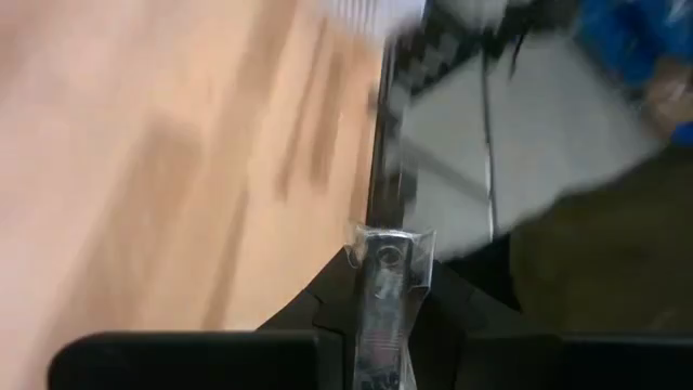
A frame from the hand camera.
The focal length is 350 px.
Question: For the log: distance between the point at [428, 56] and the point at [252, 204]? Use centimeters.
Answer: ~56.1 cm

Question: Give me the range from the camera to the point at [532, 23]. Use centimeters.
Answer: ~65.1 cm

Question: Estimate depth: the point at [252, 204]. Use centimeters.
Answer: ~32.6 cm

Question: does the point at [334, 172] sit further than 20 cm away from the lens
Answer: yes

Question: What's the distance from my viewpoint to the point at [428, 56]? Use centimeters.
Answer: ~72.6 cm

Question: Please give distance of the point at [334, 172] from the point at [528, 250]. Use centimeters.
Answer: ~36.4 cm

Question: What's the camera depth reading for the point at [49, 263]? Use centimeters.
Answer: ~22.7 cm

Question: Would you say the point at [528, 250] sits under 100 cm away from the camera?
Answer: yes

